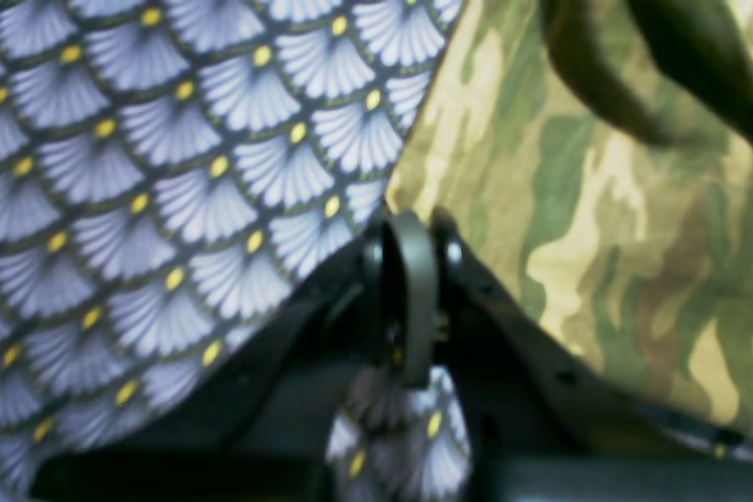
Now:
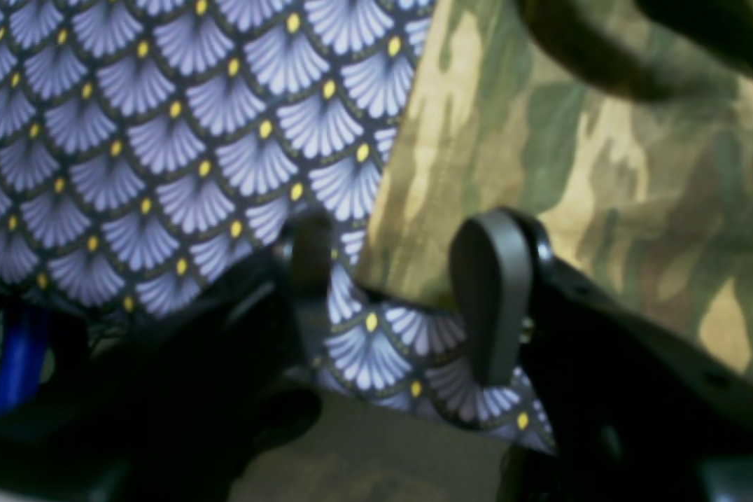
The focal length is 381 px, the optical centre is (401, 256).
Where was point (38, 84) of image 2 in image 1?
out of view
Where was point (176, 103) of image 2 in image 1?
[10, 352]
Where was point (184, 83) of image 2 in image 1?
[24, 328]
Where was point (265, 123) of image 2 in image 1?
[124, 389]
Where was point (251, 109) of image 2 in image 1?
[108, 371]
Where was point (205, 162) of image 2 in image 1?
[41, 427]
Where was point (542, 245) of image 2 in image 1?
moved
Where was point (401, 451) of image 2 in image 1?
out of view
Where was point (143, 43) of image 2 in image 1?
out of view
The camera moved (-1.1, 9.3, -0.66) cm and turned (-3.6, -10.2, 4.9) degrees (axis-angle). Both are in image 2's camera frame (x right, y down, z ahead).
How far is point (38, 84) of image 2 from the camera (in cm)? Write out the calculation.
Match in image 1: out of view, so can't triangulate
Estimated depth ≈ 15.5 cm
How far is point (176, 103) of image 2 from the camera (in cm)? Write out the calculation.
Match in image 1: (10, 352)
Lens distortion: too large to triangulate
Estimated depth ≈ 15.0 cm
